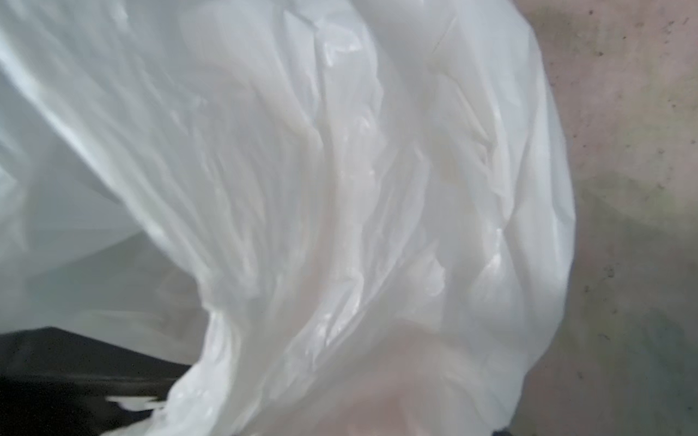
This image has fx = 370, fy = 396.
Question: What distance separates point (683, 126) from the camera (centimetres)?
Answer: It's 14.3 centimetres away.

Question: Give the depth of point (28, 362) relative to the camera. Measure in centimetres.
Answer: Point (28, 362) sits about 11.0 centimetres away.

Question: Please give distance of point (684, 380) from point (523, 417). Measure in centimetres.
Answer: approx 5.8 centimetres

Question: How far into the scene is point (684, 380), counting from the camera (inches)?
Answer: About 5.0 inches from the camera.

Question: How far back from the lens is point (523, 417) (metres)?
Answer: That's 0.146 metres.

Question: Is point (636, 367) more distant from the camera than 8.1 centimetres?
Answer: yes

